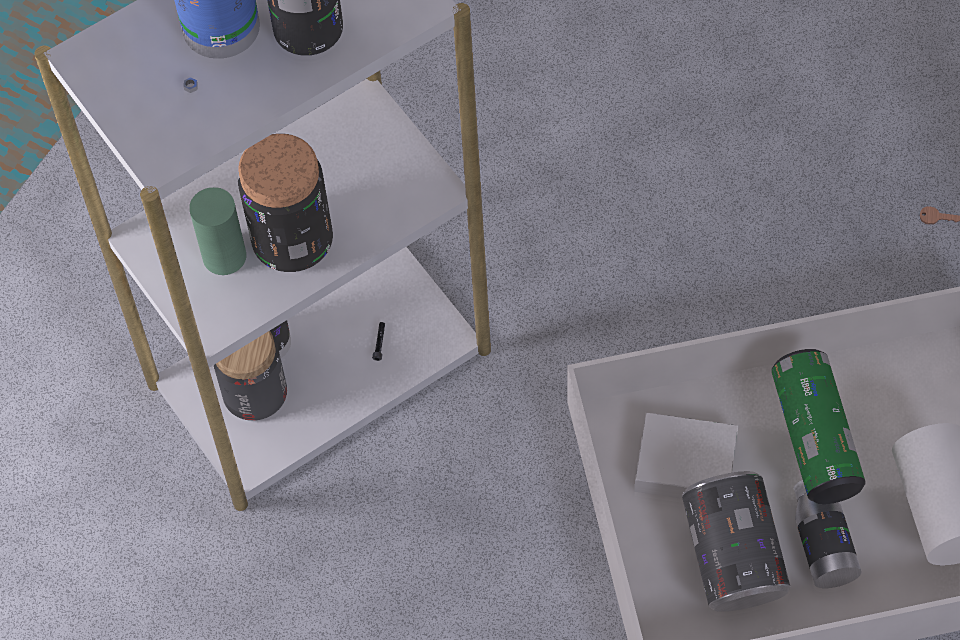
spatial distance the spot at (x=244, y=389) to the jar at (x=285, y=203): 31 cm
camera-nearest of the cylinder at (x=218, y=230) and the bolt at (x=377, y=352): the cylinder
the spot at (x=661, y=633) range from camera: 212 cm
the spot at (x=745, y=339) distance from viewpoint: 219 cm
